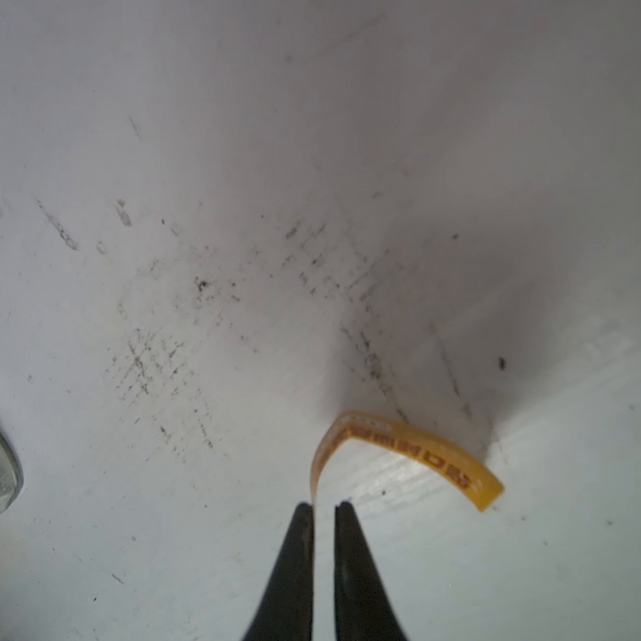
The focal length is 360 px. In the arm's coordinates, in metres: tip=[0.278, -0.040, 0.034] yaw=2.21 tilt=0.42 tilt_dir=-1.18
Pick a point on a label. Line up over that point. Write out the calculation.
Label: pixel (415, 450)
Spot straight below the gripper: (355, 459)
Gap right in the picture ≈ 0.018 m
Gap up in the picture ≈ 0.013 m
Picture right, in the arm's axes = (cos(yaw), sin(yaw)) = (cos(2.21), sin(2.21)) = (-0.597, 0.803)
Picture up, in the arm's axes = (-sin(yaw), cos(yaw)) = (-0.803, -0.597)
Move = gap right * picture right + gap up * picture up = 0.018 * (-0.597, 0.803) + 0.013 * (-0.803, -0.597) = (-0.021, 0.007) m
Goal = tip + move = (0.278, -0.040) + (-0.021, 0.007) = (0.257, -0.033) m
Distance to move = sqrt((-0.021)^2 + 0.007^2) = 0.022 m
Lined up before moving (within 0.02 m)? 0.022 >= 0.02, so no
